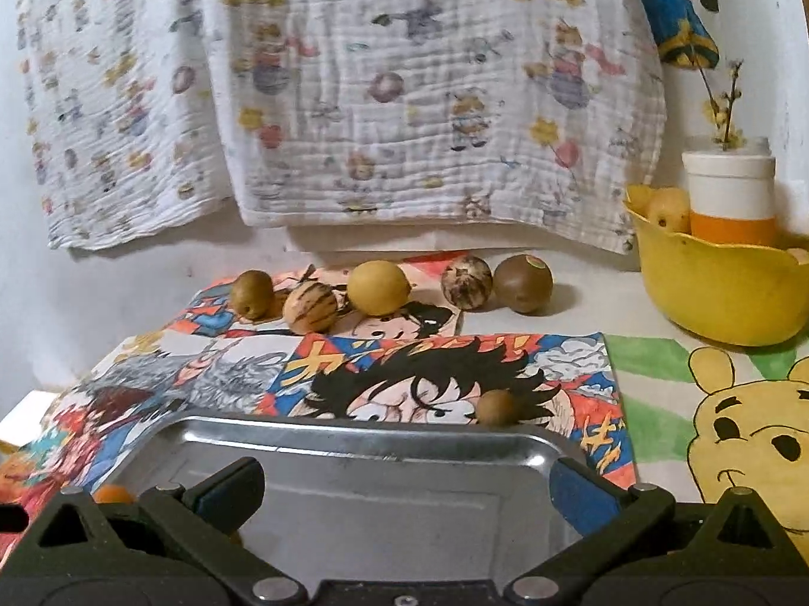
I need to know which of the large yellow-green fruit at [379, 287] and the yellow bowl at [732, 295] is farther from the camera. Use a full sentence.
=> Between the large yellow-green fruit at [379, 287] and the yellow bowl at [732, 295], the one lying at greater depth is the large yellow-green fruit.
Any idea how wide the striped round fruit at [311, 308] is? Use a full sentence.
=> The width across the striped round fruit at [311, 308] works out to 2 in.
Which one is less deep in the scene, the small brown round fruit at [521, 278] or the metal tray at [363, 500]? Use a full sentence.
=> Checking the small brown round fruit at [521, 278] against the metal tray at [363, 500], the one with less depth is the metal tray.
